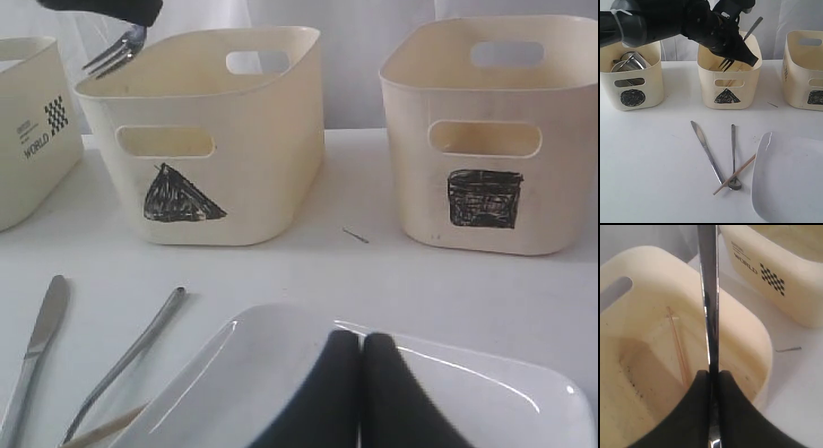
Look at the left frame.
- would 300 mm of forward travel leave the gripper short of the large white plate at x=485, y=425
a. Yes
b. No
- b.
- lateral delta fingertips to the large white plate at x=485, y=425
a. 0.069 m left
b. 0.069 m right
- b.
